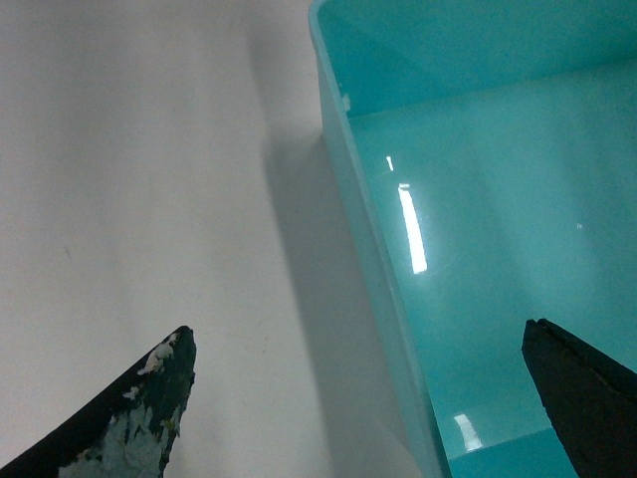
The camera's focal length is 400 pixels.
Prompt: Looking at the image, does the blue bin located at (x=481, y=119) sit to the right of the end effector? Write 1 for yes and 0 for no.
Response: 1

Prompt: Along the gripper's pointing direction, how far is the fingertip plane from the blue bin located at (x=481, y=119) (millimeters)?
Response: 206

